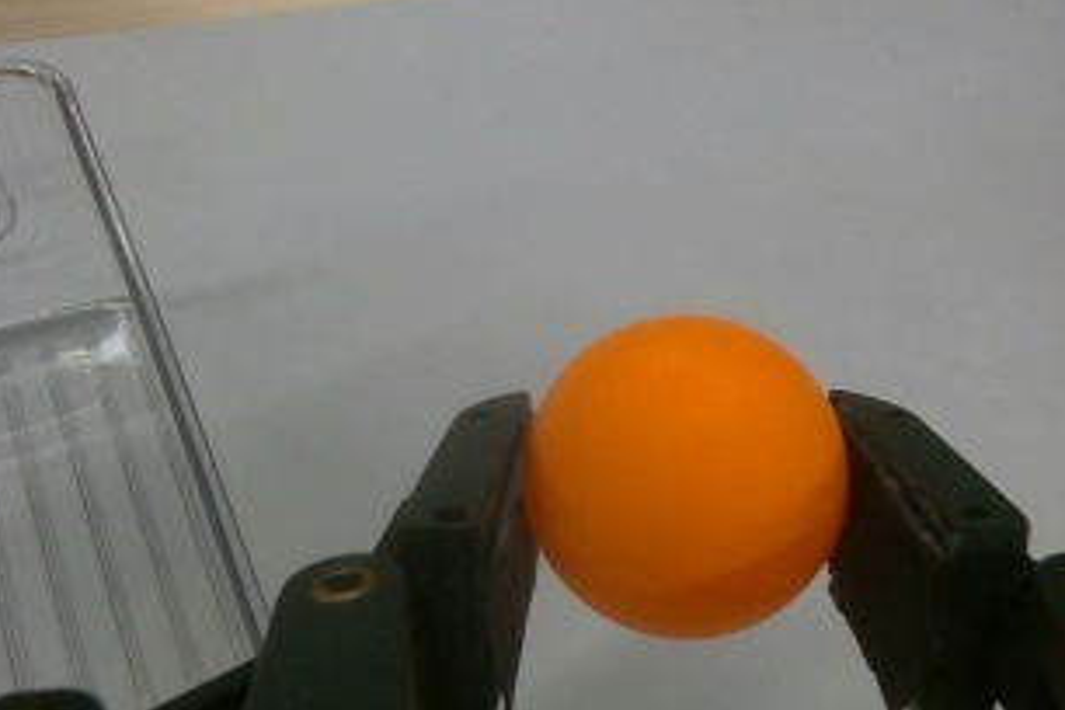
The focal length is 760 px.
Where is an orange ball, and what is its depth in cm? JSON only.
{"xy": [690, 475], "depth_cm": 7.7}
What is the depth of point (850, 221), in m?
0.303
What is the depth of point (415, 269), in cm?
24.1
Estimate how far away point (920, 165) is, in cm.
33.6
